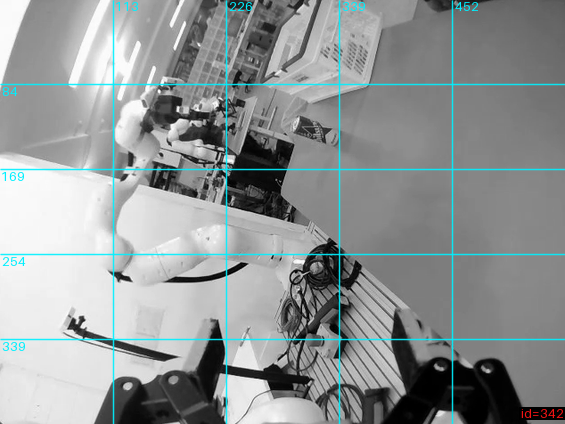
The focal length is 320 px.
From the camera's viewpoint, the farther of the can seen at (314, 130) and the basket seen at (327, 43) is the can.
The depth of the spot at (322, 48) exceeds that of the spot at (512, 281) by 16.0 inches.
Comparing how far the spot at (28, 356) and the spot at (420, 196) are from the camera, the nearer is the spot at (420, 196).
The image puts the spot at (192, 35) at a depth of 172.3 inches.
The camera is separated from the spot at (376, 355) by 27.8 inches.
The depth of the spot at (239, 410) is 52.6 inches.
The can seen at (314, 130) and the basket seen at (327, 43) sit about 11.3 inches from each other.
